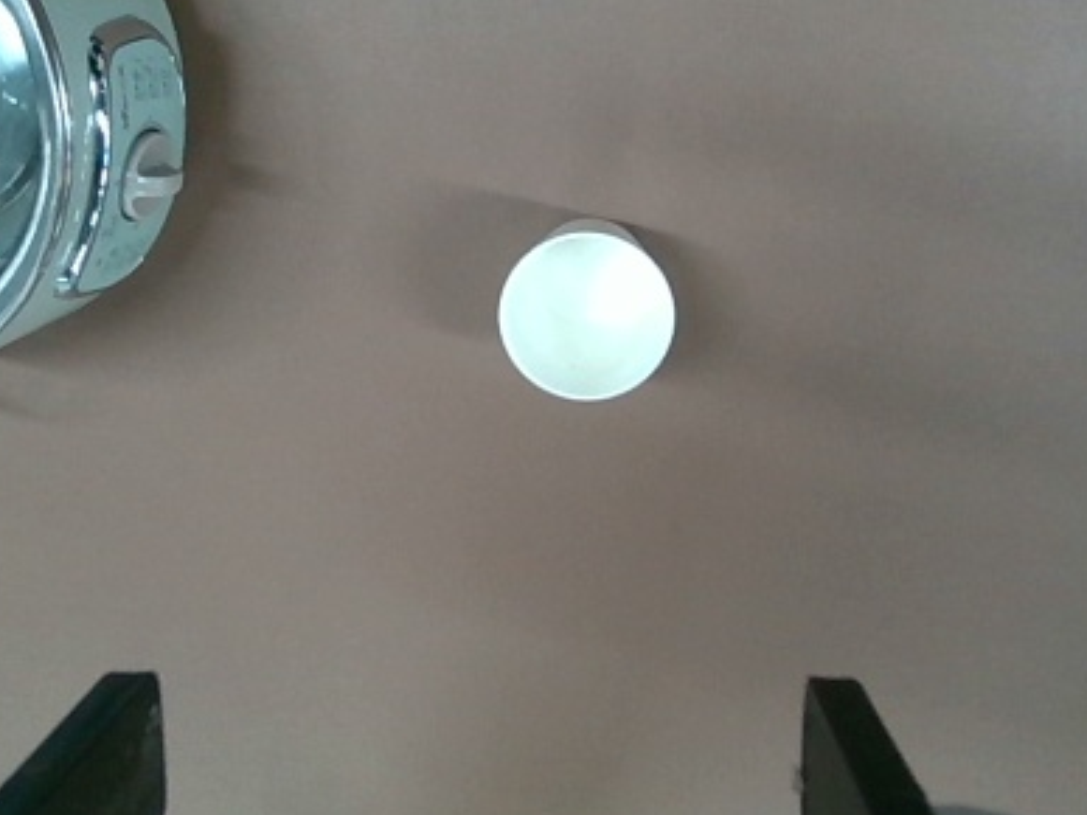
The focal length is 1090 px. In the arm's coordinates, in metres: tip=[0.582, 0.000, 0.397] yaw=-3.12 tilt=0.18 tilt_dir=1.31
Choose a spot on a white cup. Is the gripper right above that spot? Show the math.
White cup: at (588, 299)
Where the gripper would land: (563, 272)
Error right in the picture: about 0.011 m
Error up in the picture: about -0.012 m
Picture right, in the arm's axes = (cos(yaw), sin(yaw)) = (cos(-3.12), sin(-3.12)) = (-1.000, -0.022)
Picture up, in the arm's axes = (-sin(yaw), cos(yaw)) = (0.022, -1.000)
Move = error right * picture right + error up * picture up = 0.011 * (-1.000, -0.022) + (-0.012) * (0.022, -1.000) = (-0.011, 0.012) m
Target = tip + move = (0.582, 0.000) + (-0.011, 0.012) = (0.571, 0.012) m
Distance to move = sqrt((-0.011)^2 + 0.012^2) = 0.016 m
Lined up (within 0.02 m)? 0.016 < 0.02, so yes
